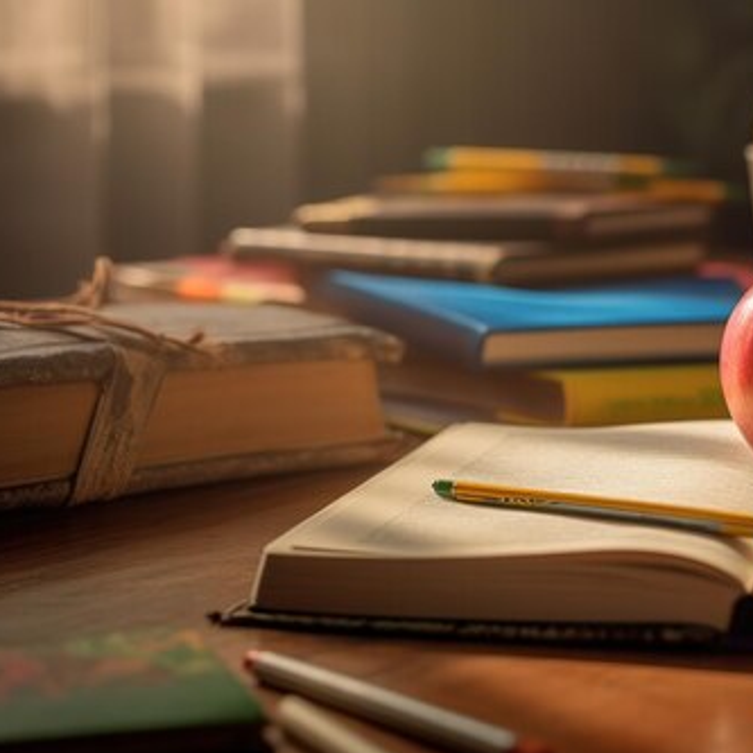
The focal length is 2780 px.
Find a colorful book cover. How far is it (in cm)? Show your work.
Pixel: (546, 317)
Edge pixels: (329, 295), (722, 326)
Size in the image = √((722 − 329)² + (326 − 295)²) = 394 px
Real size ≈ 15.8 cm
Distance = focal length × real size / size in the image = 2780 × 15.8 / 394 = 111.5 cm
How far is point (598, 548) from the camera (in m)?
0.802
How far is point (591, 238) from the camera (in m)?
1.246
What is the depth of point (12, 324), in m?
0.978
